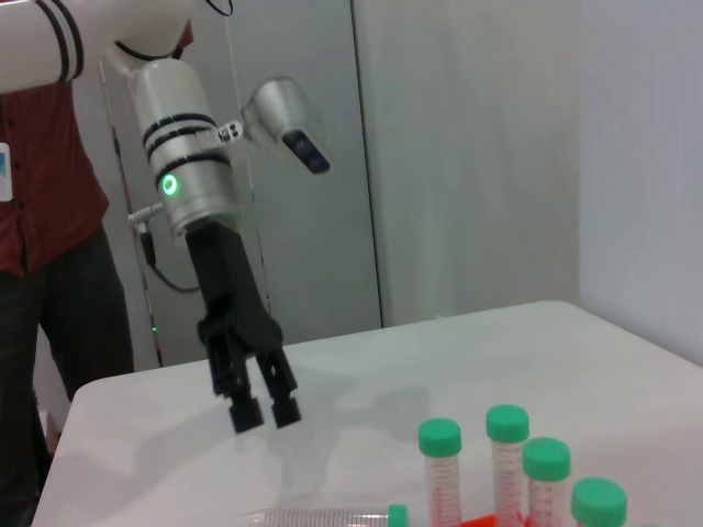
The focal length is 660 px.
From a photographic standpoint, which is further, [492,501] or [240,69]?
[240,69]

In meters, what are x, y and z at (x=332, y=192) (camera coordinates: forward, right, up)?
(2.367, -0.095, 0.259)

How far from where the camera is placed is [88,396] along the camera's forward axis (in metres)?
0.704

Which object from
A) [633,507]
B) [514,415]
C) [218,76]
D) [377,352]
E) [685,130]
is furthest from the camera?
[218,76]

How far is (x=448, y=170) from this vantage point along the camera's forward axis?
5.636ft

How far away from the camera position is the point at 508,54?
1.357 meters

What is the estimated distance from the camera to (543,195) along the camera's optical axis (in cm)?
131.5

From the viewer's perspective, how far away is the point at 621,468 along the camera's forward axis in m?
0.528

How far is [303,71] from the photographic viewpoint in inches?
87.79

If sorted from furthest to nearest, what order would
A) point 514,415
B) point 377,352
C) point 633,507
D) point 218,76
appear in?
point 218,76 → point 377,352 → point 633,507 → point 514,415

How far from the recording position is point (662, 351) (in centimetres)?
73.4

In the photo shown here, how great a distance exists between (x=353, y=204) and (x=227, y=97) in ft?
1.854

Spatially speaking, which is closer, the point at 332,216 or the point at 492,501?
the point at 492,501

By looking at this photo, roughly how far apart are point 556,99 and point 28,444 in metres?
1.205

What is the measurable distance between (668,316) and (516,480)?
495 millimetres

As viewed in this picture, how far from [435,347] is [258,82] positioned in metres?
1.651

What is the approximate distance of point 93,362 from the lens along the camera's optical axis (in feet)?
4.464

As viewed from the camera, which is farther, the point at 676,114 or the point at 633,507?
the point at 676,114

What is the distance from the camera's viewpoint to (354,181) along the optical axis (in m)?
2.373

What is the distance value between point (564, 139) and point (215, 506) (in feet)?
3.127

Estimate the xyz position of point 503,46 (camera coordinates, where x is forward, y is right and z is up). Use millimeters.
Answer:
(1366, 295, 446)

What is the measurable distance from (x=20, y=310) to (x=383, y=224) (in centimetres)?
131.4

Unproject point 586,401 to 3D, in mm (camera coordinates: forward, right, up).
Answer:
(636, 215, -129)
